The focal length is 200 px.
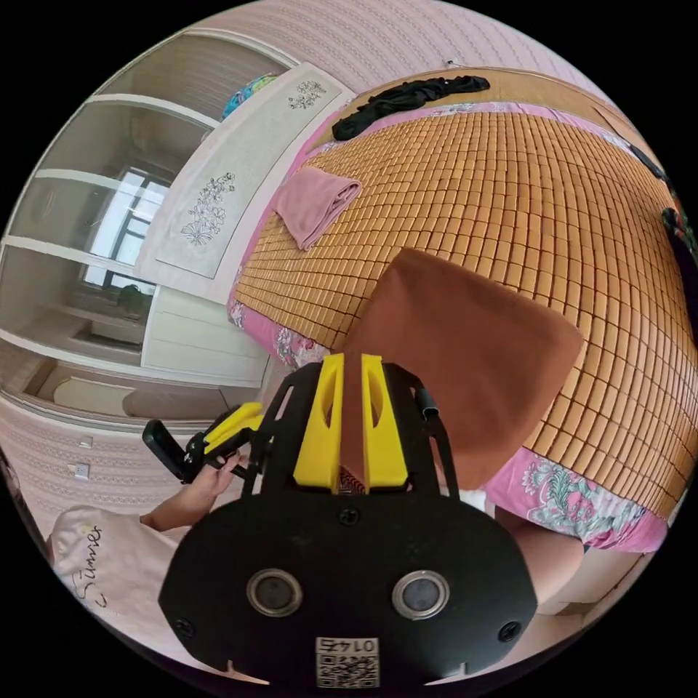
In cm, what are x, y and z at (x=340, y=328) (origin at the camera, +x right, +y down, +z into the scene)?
(-1.8, -5.2, 38.2)

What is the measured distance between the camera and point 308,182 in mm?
475

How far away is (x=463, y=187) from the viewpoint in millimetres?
265

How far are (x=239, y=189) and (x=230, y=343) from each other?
33.66 inches

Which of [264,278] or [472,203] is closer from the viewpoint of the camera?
[472,203]

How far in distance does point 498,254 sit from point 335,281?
12.16 inches

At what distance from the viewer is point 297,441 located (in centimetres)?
6.9

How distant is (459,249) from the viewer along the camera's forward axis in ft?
0.87

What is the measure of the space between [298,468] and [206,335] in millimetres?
1213

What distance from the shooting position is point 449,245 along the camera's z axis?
0.28m

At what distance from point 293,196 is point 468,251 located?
553mm

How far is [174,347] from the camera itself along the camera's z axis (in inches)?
33.64

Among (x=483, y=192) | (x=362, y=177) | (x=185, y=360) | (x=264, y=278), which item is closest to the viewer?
(x=483, y=192)

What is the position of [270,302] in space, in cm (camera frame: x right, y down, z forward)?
(-24.1, -15.8, 57.4)

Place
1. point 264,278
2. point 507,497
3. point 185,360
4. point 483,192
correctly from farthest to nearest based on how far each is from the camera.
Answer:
point 185,360 → point 264,278 → point 483,192 → point 507,497

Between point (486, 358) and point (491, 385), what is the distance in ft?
0.09

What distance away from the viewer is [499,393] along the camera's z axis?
6.41 inches

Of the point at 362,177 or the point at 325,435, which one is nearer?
the point at 325,435

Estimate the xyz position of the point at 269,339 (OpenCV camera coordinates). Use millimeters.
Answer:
(-230, -44, 553)

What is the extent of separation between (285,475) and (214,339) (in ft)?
4.04

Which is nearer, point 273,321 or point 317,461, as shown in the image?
point 317,461

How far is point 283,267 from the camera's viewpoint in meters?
0.56

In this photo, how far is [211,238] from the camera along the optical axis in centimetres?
73.0
